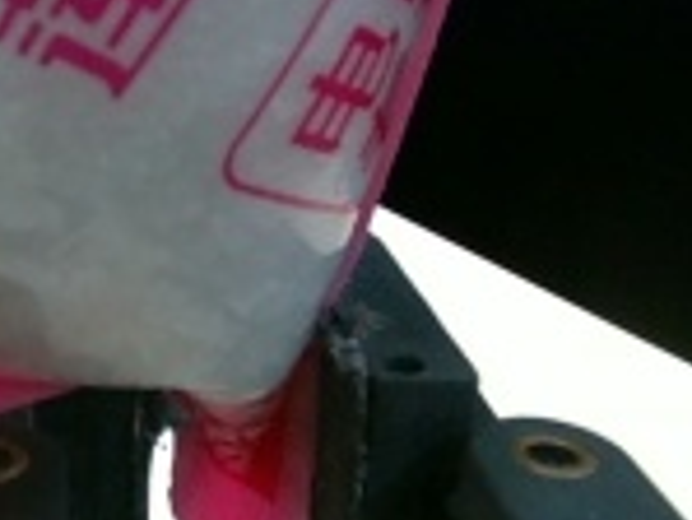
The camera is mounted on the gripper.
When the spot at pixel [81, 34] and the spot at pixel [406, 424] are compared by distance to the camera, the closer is the spot at pixel [81, 34].
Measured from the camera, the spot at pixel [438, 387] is 0.077 m away.
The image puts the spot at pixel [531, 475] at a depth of 0.073 m.
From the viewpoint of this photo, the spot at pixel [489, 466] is 0.074 m away.
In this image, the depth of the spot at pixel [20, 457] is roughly 0.069 m.
